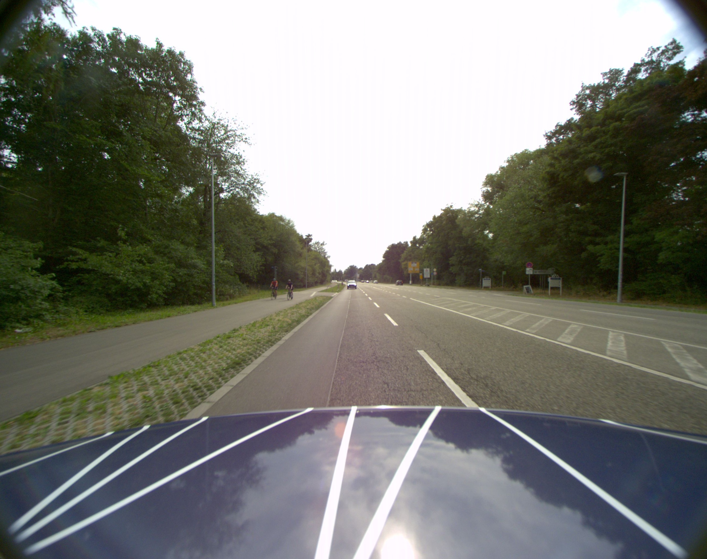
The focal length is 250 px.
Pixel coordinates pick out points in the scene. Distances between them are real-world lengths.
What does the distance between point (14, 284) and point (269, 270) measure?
129 ft

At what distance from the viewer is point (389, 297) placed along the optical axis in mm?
23106

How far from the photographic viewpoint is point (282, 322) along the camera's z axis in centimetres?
991

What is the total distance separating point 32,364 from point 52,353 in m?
0.81

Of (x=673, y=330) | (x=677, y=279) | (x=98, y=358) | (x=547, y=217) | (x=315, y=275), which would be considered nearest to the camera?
(x=98, y=358)

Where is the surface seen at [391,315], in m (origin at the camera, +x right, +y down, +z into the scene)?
(1.72, 1.54, 11.66)

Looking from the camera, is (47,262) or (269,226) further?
(269,226)

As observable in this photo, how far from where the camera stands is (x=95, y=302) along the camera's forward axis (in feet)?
31.0

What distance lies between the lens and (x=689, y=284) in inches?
634

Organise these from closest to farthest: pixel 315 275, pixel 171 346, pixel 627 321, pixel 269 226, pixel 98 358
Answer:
pixel 98 358, pixel 171 346, pixel 627 321, pixel 269 226, pixel 315 275

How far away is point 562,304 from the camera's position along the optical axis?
15.1 meters

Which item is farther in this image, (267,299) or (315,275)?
(315,275)

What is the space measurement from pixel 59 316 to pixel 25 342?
2.25 m

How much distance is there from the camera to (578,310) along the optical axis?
12.7 meters

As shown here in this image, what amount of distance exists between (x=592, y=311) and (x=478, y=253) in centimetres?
3583

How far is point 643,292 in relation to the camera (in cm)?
1709

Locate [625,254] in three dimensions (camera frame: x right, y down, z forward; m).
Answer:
(21.08, -2.16, 19.31)

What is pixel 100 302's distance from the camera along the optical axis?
990cm

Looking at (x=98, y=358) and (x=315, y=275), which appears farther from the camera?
(x=315, y=275)

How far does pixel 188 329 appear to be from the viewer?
868 centimetres

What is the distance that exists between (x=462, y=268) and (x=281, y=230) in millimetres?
32797

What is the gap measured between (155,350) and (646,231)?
28.3 m

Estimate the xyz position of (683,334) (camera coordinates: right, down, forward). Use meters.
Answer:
(9.27, 1.48, 6.99)
